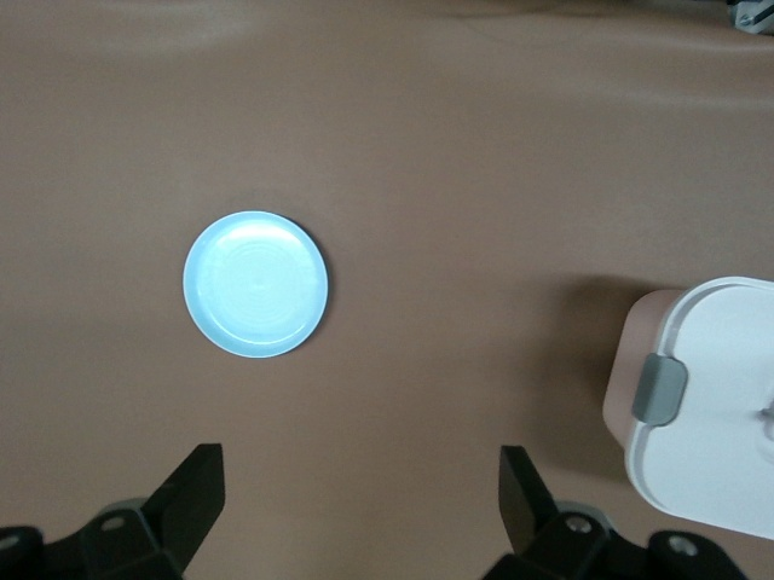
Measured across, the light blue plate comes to 18 centimeters.
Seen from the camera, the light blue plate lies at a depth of 60 centimeters.
